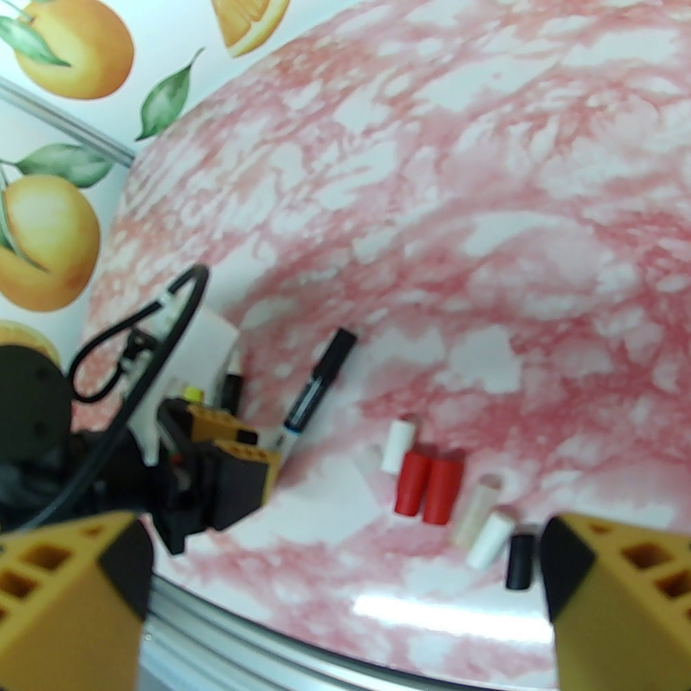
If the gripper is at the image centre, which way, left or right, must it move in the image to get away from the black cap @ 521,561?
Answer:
Left.
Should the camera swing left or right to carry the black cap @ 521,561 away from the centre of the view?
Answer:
Left.
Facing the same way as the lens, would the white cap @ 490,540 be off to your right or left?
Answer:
Right.
